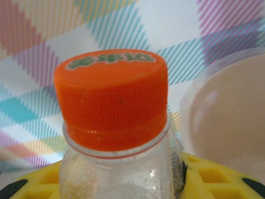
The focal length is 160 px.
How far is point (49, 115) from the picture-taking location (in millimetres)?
444

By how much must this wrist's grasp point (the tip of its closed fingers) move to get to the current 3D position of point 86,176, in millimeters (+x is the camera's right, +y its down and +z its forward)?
(-18, -6, -31)

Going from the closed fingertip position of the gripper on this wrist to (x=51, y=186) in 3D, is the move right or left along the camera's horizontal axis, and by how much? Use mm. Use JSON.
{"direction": "left", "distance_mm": 31}

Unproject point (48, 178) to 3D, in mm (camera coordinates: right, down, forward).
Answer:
(-35, 34, 70)

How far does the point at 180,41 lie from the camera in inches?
11.06

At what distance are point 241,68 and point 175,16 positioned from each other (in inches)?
5.35

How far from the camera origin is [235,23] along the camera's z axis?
10.10 inches

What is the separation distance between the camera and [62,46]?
0.30 metres

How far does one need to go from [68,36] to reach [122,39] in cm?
9.6

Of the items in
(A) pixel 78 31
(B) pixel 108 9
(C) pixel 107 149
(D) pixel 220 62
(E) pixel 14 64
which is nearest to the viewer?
(C) pixel 107 149

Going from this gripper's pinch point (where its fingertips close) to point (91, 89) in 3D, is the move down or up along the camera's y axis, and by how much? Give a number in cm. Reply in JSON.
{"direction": "up", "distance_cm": 3.9}

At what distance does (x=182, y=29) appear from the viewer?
0.27 metres

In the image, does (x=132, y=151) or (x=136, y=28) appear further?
(x=136, y=28)

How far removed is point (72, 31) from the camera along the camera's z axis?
0.28 m

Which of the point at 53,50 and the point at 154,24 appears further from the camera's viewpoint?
the point at 53,50

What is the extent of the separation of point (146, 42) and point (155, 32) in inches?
0.91

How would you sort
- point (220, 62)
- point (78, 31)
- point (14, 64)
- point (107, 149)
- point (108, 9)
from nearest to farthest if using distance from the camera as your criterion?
point (107, 149), point (108, 9), point (78, 31), point (220, 62), point (14, 64)

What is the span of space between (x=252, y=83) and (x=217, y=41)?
3.67 inches

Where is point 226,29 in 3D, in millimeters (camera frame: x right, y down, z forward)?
(157, -115, 263)

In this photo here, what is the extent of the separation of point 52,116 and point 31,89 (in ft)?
0.32

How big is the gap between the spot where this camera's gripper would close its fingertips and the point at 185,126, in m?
0.15

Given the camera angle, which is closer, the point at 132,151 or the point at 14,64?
the point at 132,151

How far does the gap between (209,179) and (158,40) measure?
252mm

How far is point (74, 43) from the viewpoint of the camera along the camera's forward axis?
11.56 inches

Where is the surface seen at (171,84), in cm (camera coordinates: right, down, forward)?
(8.6, -3.4, 34.5)

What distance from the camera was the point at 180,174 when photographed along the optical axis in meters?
0.07

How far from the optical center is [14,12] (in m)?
0.26
